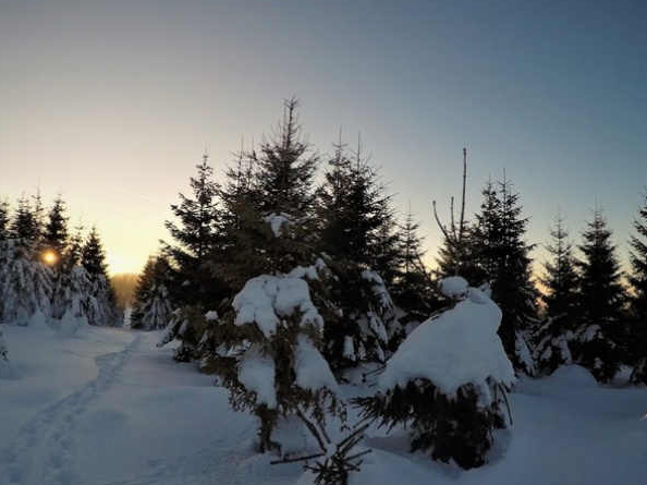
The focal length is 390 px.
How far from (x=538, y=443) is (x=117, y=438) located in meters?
8.12

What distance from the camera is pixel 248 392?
6829 mm

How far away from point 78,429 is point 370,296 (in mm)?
9159

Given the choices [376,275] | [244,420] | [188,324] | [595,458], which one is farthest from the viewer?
[188,324]

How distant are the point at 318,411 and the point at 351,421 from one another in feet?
15.2

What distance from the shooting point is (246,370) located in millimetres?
6595

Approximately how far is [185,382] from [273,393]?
32.2 ft

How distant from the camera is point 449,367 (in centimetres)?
575

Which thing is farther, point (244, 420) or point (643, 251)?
point (643, 251)

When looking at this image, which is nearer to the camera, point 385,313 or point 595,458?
point 595,458

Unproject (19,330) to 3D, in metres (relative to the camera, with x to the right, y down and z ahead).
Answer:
(-19.57, 5.74, 23.41)

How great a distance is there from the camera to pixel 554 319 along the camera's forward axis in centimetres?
2191

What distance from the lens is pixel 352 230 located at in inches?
581

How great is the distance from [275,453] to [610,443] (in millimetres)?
5846

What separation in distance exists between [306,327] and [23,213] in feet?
139

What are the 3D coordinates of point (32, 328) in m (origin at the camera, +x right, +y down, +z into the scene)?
(-20.39, 6.10, 25.55)

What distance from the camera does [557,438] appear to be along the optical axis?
7.32 meters

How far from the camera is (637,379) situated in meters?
19.0

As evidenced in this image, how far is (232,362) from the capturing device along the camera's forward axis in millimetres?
7234

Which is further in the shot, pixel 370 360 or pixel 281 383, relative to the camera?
pixel 370 360

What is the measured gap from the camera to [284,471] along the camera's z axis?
6700 mm

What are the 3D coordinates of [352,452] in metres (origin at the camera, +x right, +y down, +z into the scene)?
(0.49, 3.77, 6.65)

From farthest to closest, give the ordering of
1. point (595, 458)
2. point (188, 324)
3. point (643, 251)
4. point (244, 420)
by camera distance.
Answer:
point (643, 251), point (188, 324), point (244, 420), point (595, 458)
